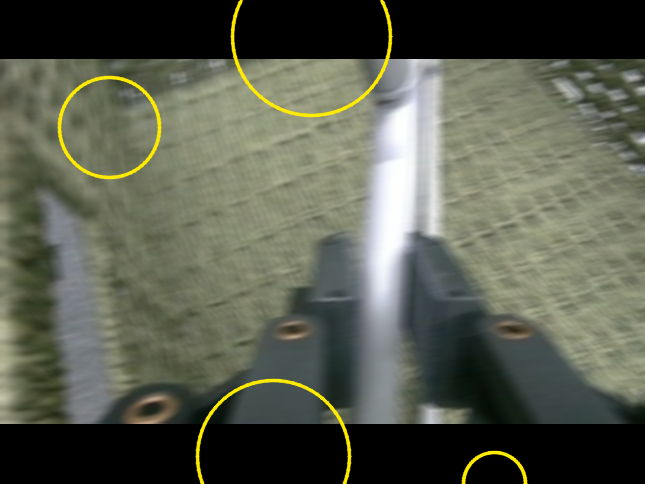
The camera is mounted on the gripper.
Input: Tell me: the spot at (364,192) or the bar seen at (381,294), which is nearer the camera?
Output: The bar seen at (381,294).
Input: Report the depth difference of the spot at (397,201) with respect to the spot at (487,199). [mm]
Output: -109 mm.
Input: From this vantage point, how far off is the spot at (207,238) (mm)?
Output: 213 mm.
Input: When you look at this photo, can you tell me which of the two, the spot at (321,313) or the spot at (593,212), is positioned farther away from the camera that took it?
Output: The spot at (593,212).
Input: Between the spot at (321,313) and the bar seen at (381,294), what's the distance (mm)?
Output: 21 mm.
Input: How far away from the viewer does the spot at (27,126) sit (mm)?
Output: 116 mm.
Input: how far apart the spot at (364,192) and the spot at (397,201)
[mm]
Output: 117 mm.
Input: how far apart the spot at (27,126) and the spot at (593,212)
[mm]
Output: 240 mm.
